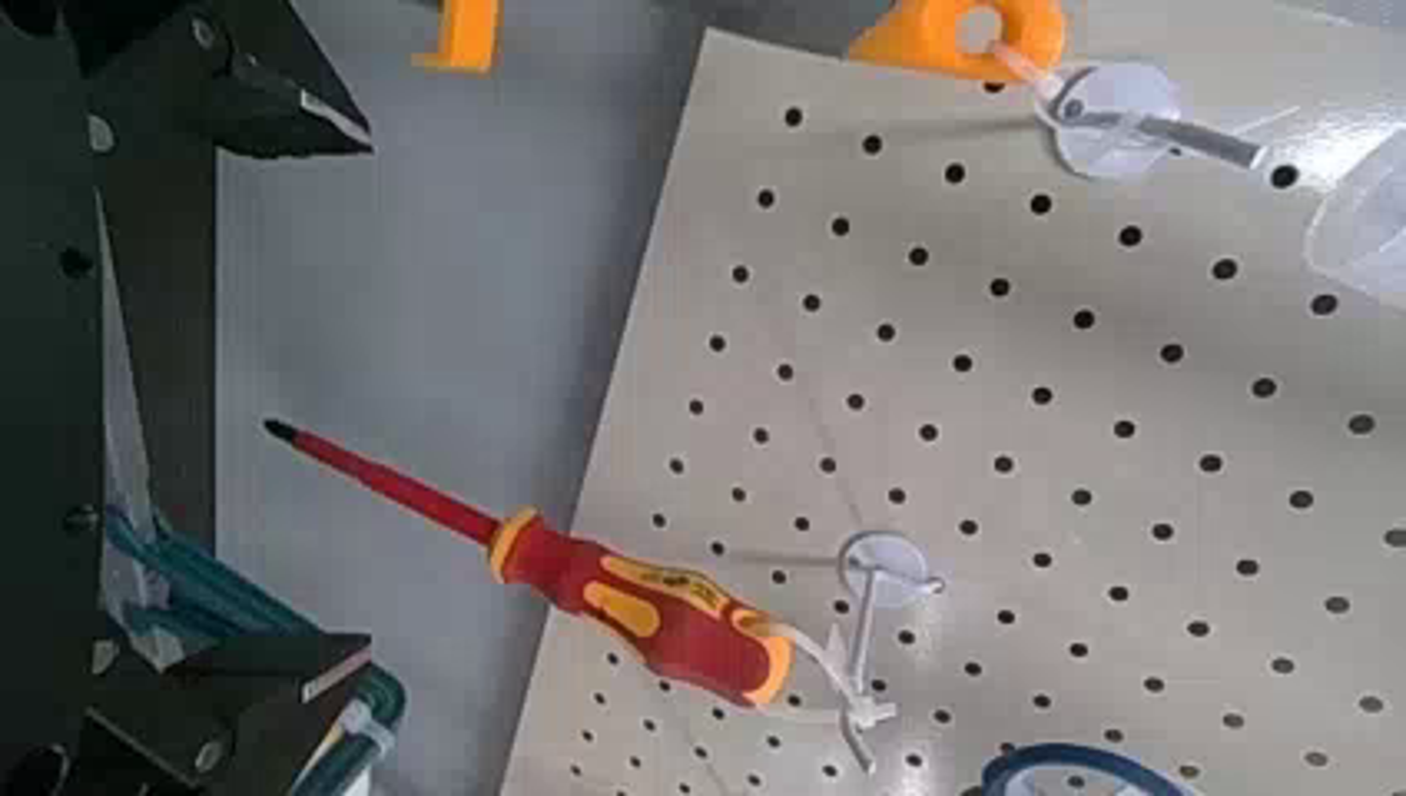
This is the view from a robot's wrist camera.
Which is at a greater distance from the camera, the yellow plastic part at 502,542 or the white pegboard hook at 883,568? The white pegboard hook
